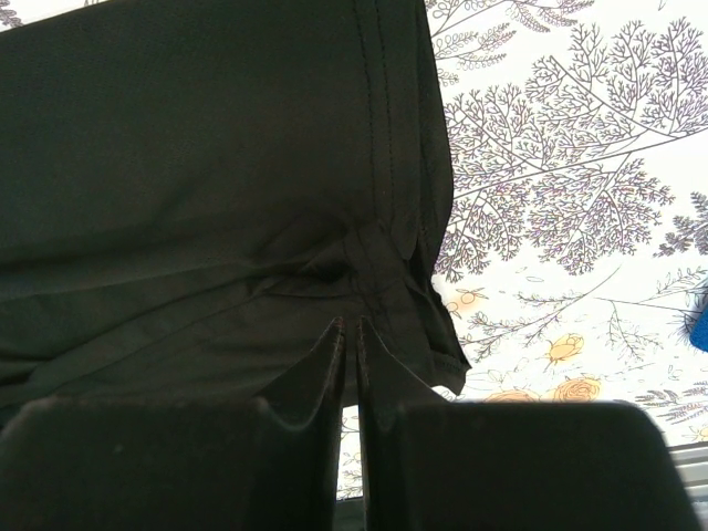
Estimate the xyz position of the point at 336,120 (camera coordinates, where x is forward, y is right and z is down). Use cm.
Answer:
(16.2, -0.7, -5.6)

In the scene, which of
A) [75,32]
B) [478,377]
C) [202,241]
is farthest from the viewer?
[478,377]

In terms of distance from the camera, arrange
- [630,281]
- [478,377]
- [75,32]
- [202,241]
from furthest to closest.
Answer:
[478,377] → [630,281] → [202,241] → [75,32]

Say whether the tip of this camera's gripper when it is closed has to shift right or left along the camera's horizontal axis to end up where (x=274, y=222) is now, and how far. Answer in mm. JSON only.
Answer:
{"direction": "left", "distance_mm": 32}

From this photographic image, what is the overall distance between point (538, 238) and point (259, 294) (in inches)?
5.07

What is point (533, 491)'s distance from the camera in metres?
0.030

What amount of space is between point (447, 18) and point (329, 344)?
0.119m

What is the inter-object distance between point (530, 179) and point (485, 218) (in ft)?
0.080

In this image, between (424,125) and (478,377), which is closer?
(424,125)

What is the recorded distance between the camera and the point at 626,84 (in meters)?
0.162

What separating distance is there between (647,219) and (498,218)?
68 mm

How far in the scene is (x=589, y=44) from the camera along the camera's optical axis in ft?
0.508

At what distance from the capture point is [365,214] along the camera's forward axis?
179mm

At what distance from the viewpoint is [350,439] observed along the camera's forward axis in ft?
0.891

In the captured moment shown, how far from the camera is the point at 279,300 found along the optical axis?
7.76 inches

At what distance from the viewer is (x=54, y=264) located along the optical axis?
192mm

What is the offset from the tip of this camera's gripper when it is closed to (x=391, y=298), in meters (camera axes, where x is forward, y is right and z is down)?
(0.034, 0.017, -0.007)

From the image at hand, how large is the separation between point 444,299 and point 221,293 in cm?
10.6

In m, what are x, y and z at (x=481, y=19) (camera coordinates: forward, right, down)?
(0.150, 0.044, -0.087)

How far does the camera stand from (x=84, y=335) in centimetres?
21.7

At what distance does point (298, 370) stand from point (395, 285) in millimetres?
89

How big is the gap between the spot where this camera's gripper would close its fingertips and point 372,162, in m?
0.065

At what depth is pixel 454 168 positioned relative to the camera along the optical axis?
179 millimetres

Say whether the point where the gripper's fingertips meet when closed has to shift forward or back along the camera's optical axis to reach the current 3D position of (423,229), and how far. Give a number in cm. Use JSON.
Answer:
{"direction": "forward", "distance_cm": 3.4}

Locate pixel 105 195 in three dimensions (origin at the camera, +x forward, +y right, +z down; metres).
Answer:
(0.177, -0.102, -0.031)

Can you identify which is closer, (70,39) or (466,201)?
(70,39)
